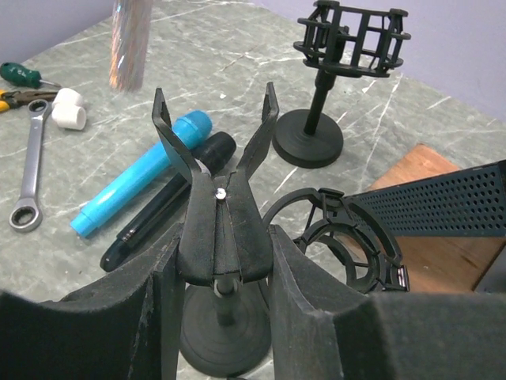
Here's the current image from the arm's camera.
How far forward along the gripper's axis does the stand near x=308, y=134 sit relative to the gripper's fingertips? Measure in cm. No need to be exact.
31 centimetres.
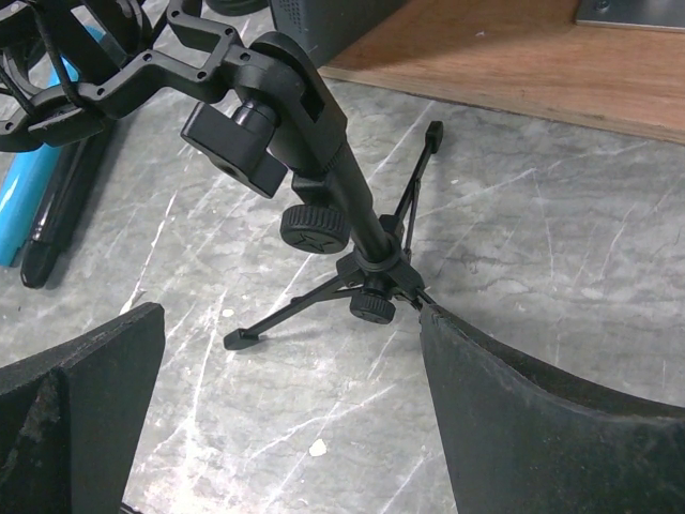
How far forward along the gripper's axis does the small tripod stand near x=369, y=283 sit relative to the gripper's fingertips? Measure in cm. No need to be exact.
5 centimetres.
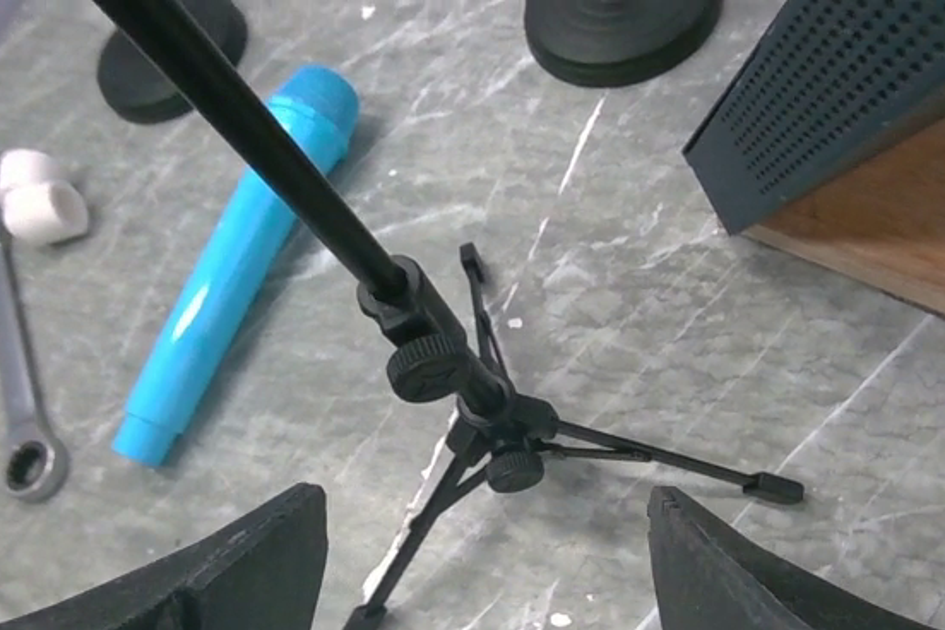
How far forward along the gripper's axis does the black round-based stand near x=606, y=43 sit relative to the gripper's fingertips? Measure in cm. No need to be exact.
32 centimetres.
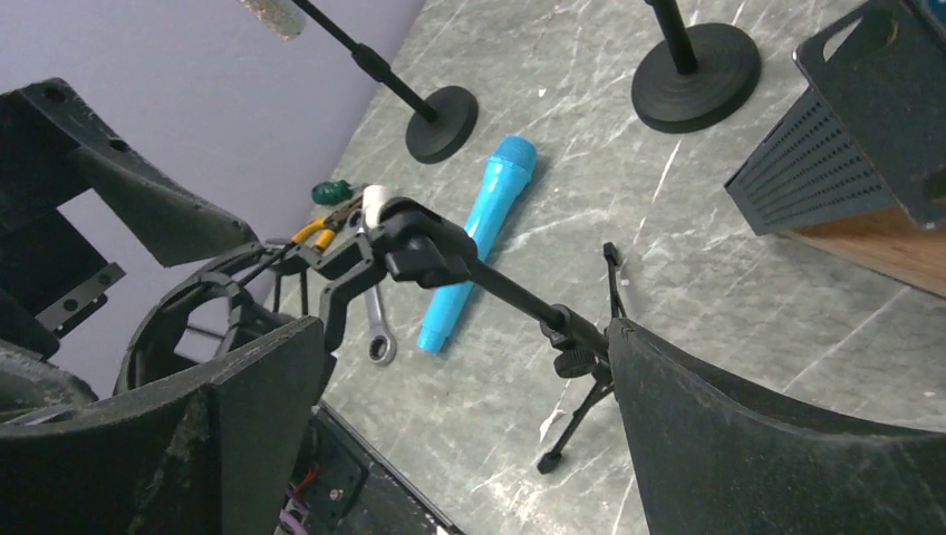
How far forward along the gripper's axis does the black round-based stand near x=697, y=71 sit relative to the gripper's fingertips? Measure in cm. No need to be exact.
32 centimetres.
